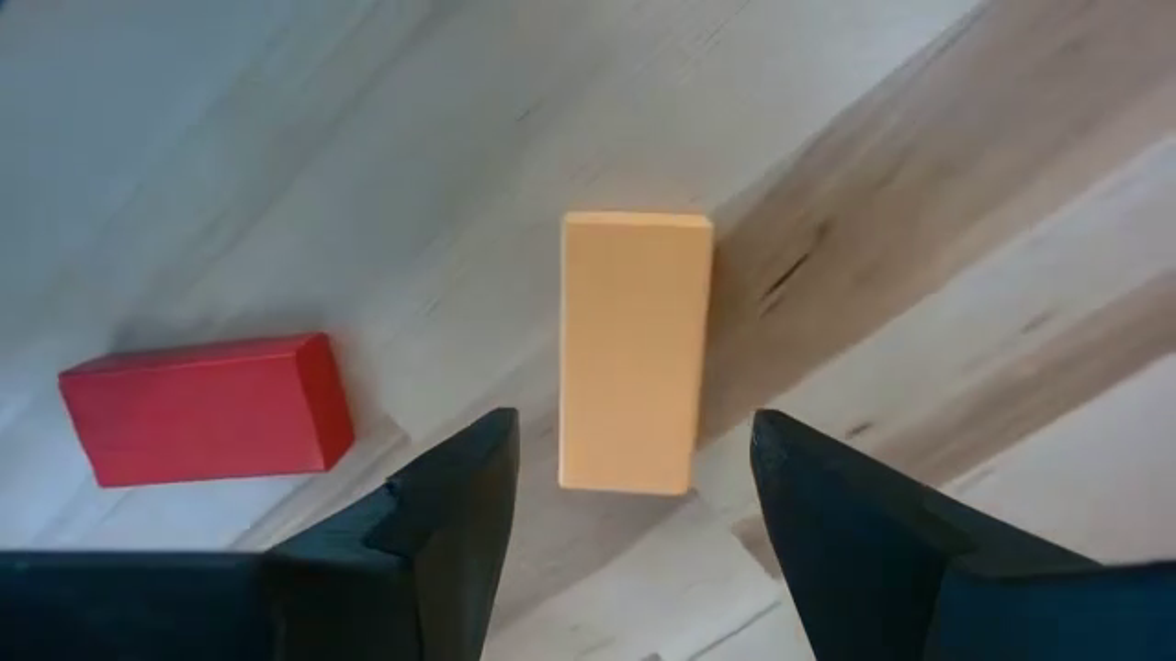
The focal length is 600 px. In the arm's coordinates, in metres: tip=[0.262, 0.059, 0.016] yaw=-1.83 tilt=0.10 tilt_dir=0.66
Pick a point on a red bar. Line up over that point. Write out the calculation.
Red bar: pixel (204, 408)
Where the gripper would land: (646, 399)
Gap right in the picture ≈ -0.102 m
Gap up in the picture ≈ -0.005 m
Picture right, in the arm's axes = (cos(yaw), sin(yaw)) = (cos(-1.83), sin(-1.83)) = (-0.256, -0.967)
Picture up, in the arm's axes = (-sin(yaw), cos(yaw)) = (0.967, -0.256)
Move = gap right × picture right + gap up × picture up = -0.102 × (-0.256, -0.967) + (-0.005) × (0.967, -0.256) = (0.021, 0.100) m
New position = tip + move = (0.262, 0.059) + (0.021, 0.100) = (0.283, 0.159) m
Distance to move = √(0.021² + 0.100²) = 0.102 m
Lined up already (within 0.02 m)? 0.102 ≥ 0.02, so no
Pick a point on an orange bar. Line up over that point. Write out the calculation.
Orange bar: pixel (634, 349)
Where the gripper would land: (646, 399)
Gap right in the picture ≈ -0.003 m
Gap up in the picture ≈ 0.012 m
Picture right, in the arm's axes = (cos(yaw), sin(yaw)) = (cos(-1.83), sin(-1.83)) = (-0.256, -0.967)
Picture up, in the arm's axes = (-sin(yaw), cos(yaw)) = (0.967, -0.256)
Move = gap right × picture right + gap up × picture up = -0.003 × (-0.256, -0.967) + 0.012 × (0.967, -0.256) = (0.012, 0.000) m
New position = tip + move = (0.262, 0.059) + (0.012, 0.000) = (0.274, 0.059) m
Distance to move = √(0.012² + 0.000²) = 0.012 m
Lined up already (within 0.02 m)? 0.012 < 0.02, so yes
